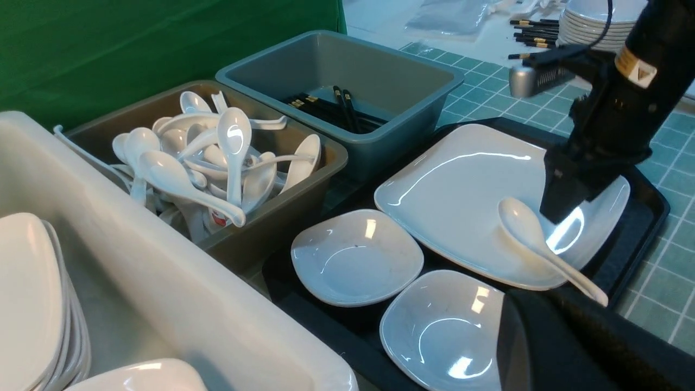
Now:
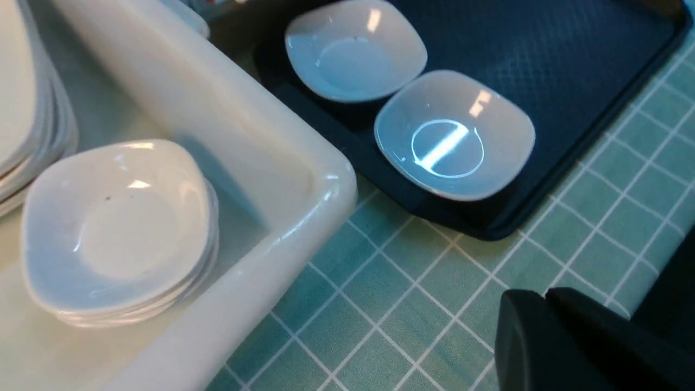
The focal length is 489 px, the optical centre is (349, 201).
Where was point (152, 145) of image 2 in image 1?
[160, 365]
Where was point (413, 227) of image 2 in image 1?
out of view
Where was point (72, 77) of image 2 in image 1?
[92, 302]
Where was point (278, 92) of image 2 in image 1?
[285, 301]
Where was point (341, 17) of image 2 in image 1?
[340, 229]
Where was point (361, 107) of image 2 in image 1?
[364, 310]
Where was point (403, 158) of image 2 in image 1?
[411, 361]
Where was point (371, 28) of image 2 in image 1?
[369, 236]
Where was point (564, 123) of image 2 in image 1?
hidden
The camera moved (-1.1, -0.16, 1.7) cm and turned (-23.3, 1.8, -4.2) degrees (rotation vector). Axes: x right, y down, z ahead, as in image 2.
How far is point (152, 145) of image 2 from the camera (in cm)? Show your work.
Match in image 1: (160, 365)
Lens distortion: small
Corrected for the turn = (160, 365) rotated by (23.3, -1.8, 4.2) degrees = (147, 147)
Disparity in x = 147 - 152 = -5 px, too small to triangulate
Depth by eye ≈ 37.2 cm
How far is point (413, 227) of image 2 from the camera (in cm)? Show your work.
Match in image 1: out of view, so can't triangulate
Depth by eye ≈ 41.9 cm
